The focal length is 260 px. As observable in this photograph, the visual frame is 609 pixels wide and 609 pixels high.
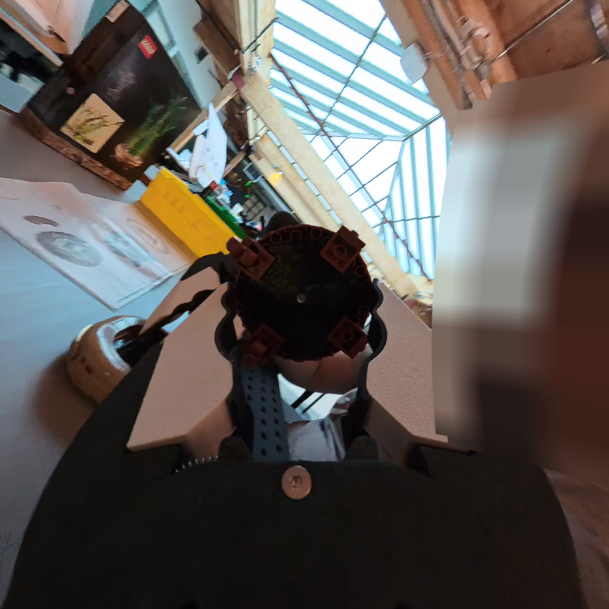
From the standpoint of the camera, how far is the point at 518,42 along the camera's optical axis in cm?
209.4

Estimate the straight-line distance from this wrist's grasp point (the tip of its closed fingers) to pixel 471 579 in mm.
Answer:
130

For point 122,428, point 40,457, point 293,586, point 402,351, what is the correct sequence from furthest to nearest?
point 40,457 → point 402,351 → point 122,428 → point 293,586

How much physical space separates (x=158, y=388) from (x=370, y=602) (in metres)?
0.066

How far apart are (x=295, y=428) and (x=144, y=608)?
39.5 centimetres

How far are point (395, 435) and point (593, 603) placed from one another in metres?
0.257

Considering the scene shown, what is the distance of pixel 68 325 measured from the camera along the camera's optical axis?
202 millimetres

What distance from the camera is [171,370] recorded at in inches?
3.14

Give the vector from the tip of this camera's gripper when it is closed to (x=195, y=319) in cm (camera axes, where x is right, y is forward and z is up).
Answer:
(-4.3, -5.1, -2.0)

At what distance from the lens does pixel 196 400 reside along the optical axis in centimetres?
7.1

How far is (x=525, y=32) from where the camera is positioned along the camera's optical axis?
2004 millimetres

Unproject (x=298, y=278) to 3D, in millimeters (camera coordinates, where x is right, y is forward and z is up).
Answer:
(-3, 133, 14)

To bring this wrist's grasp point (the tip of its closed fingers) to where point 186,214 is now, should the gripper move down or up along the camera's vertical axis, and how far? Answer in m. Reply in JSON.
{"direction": "up", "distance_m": 0.217}

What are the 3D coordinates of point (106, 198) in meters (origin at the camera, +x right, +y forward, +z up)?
(-0.366, 0.473, 0.196)

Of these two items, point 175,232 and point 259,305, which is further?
point 175,232

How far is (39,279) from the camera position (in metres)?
0.213

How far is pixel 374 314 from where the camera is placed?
104 millimetres

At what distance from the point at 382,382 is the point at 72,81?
2.133ft

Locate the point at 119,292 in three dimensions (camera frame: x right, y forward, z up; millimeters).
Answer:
(-209, 288, 14)

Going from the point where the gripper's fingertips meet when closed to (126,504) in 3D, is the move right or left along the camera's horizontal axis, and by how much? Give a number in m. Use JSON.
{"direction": "left", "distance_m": 0.035}

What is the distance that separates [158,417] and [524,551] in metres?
0.080

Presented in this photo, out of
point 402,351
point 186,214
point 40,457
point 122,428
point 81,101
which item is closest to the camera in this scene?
point 122,428

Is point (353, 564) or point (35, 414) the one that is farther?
point (35, 414)

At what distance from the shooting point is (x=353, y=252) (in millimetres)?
130

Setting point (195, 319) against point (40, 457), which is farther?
point (40, 457)

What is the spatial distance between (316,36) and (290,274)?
7.097m

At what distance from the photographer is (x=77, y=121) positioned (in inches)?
17.24
